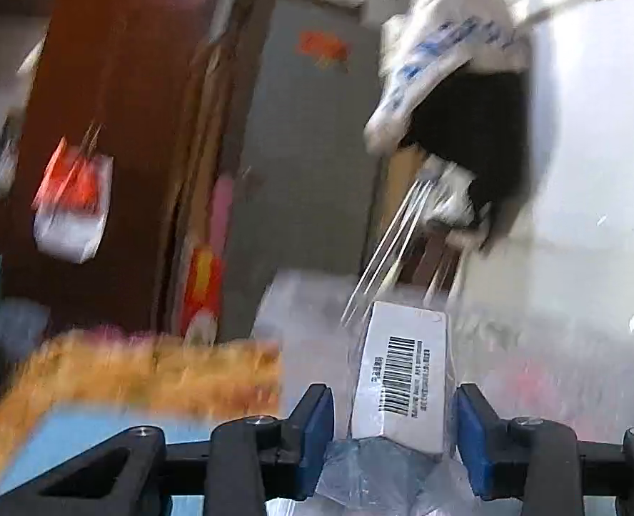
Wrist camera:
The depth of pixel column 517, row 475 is 0.3 ft.
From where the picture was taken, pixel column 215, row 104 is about 9.0 ft away.
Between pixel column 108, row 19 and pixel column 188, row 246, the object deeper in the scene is pixel column 188, row 246.
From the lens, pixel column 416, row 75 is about 4.3 ft away.
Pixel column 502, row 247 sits 5.0 ft from the camera.
